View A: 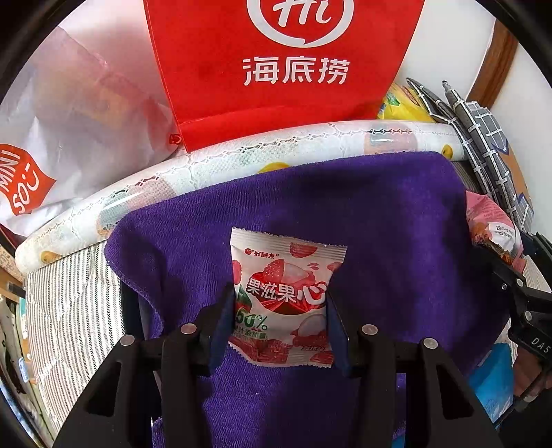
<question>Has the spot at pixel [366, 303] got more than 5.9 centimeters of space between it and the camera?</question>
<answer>Yep.</answer>
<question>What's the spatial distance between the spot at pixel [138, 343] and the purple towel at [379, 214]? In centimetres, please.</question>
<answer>They're about 19.4 centimeters apart.</answer>
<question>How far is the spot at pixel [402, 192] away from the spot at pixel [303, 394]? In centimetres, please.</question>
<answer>Around 20.2 centimeters.</answer>
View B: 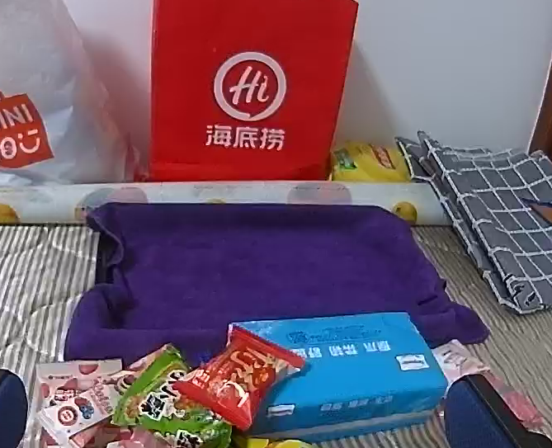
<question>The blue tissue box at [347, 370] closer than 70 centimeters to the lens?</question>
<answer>Yep.</answer>
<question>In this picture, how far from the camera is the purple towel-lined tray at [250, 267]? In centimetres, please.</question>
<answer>It's roughly 53.3 centimeters from the lens.</answer>
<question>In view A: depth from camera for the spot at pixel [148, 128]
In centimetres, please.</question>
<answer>Around 16.6 centimeters.</answer>
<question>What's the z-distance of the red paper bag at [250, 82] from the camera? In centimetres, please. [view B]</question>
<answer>It's roughly 57.8 centimeters from the lens.</answer>
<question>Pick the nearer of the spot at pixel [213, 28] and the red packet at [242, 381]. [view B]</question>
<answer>The nearer one is the red packet at [242, 381].</answer>
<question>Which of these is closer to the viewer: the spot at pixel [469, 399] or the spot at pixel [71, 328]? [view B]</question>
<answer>The spot at pixel [469, 399] is closer to the camera.</answer>
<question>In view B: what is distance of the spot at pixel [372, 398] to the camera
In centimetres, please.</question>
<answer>Depth: 34.2 centimeters.</answer>
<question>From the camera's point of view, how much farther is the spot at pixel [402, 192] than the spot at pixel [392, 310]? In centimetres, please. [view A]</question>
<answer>Looks like 4.8 centimeters.</answer>
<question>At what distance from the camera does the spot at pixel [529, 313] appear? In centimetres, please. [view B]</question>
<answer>Approximately 51.8 centimeters.</answer>
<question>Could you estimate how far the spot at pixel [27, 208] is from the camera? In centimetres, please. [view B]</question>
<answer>52.3 centimeters.</answer>
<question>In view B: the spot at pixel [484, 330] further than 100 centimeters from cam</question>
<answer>Nope.</answer>
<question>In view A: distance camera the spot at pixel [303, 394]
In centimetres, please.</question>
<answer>Roughly 11.4 centimeters from the viewpoint.</answer>
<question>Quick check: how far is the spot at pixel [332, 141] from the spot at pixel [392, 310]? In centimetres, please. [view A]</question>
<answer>Estimated: 14.4 centimeters.</answer>
